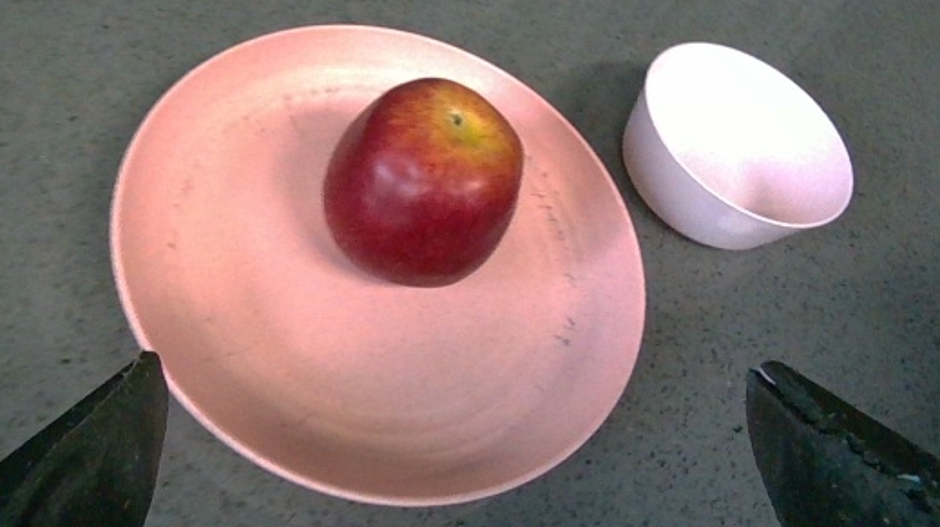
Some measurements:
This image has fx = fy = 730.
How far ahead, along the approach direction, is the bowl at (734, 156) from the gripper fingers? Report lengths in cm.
approx. 30.5 cm

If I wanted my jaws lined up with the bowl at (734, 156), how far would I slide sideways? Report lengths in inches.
7.7 in right

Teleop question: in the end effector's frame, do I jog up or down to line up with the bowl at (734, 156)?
down

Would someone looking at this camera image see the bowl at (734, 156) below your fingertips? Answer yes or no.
no

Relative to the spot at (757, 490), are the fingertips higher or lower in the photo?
higher

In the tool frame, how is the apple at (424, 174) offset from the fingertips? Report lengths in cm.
0.6 cm right / 4.2 cm down / 15.6 cm forward

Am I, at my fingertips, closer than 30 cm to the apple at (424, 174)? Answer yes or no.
yes

